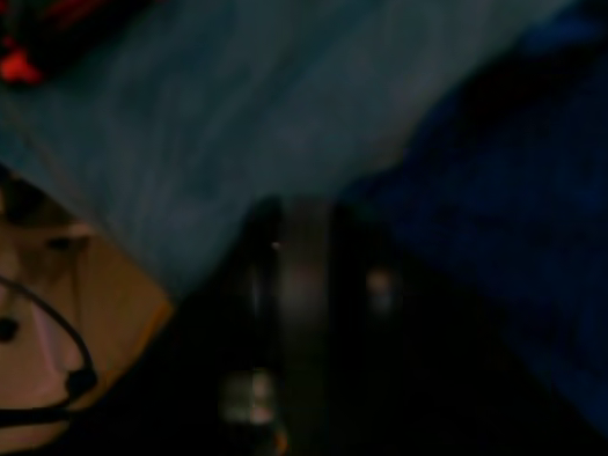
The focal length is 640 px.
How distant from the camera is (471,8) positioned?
222 mm

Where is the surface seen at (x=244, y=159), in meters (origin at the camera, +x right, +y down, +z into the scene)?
(-0.024, -0.028, 0.271)

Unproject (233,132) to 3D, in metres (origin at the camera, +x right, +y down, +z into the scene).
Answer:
(-0.030, -0.041, 0.278)

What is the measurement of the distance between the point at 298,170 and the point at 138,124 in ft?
0.344

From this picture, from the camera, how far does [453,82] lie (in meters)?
0.219

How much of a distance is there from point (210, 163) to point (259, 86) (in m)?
0.040

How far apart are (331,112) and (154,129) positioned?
0.102 meters

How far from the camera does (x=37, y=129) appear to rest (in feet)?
1.190

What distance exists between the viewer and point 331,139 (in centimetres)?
24.6

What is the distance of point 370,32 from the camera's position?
0.806ft

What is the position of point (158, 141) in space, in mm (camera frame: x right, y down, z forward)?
(-68, -40, 305)

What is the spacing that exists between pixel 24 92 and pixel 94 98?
64mm

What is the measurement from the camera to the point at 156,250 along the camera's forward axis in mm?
288

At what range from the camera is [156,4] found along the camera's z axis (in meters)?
0.329

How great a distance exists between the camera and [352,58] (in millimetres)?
248

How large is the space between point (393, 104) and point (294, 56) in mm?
57

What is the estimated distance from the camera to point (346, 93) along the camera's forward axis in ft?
0.809

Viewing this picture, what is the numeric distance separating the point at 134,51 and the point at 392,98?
15.8 cm
